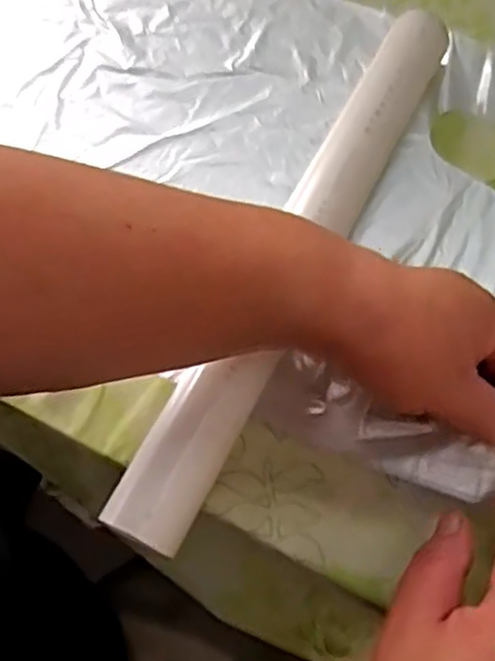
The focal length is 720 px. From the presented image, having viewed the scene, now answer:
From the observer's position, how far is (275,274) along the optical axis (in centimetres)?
27.9

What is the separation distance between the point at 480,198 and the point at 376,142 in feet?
0.25

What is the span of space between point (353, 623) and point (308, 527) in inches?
3.24

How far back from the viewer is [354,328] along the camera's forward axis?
0.29m

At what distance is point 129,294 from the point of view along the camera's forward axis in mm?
273

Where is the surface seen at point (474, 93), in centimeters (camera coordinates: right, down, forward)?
(15.1, -15.7, 46.4)

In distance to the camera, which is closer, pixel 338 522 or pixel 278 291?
pixel 278 291

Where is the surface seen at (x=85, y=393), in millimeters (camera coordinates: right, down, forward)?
(-86, 33, 387)

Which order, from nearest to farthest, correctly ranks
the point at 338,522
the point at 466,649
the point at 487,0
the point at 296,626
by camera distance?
the point at 466,649 < the point at 338,522 < the point at 296,626 < the point at 487,0

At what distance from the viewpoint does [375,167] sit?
0.42 meters

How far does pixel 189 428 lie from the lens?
0.34 m

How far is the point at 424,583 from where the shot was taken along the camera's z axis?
0.30 metres

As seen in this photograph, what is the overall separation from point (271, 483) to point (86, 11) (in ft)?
1.22

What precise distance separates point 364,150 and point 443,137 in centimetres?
7.1

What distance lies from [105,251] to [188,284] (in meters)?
0.03

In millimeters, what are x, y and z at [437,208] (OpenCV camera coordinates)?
(117, -75, 433)

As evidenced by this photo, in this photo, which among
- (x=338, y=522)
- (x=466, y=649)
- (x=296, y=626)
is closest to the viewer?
(x=466, y=649)

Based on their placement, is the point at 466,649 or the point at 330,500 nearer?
the point at 466,649

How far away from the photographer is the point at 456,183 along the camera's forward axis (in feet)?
1.44

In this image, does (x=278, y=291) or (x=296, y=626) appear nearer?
(x=278, y=291)

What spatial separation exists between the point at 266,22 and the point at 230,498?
34.0 centimetres

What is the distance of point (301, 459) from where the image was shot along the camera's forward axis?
369mm

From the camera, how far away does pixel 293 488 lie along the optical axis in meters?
0.36
